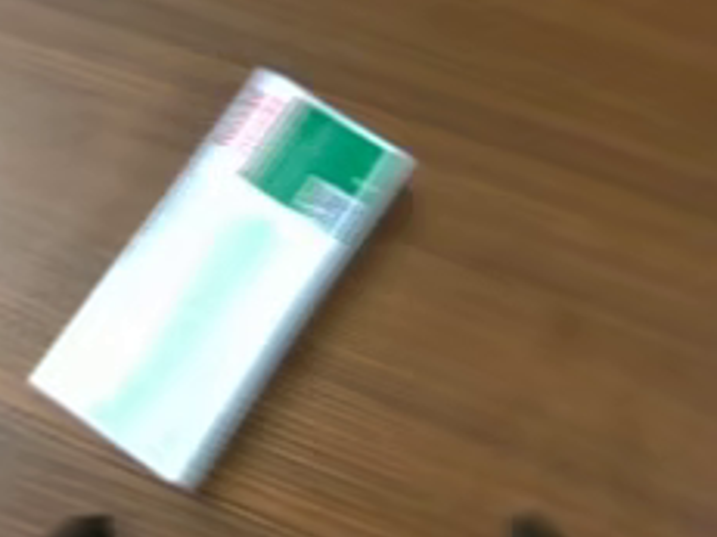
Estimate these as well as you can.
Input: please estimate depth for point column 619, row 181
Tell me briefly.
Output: The camera is separated from point column 619, row 181 by 35 cm.
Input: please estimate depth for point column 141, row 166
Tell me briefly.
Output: The camera is separated from point column 141, row 166 by 33 cm.
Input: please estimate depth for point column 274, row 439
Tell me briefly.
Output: The camera is separated from point column 274, row 439 by 31 cm.
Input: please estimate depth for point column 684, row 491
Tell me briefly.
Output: The camera is separated from point column 684, row 491 by 33 cm.
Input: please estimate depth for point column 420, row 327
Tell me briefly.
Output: The camera is separated from point column 420, row 327 by 33 cm.
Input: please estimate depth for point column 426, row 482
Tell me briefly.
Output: The camera is separated from point column 426, row 482 by 32 cm.
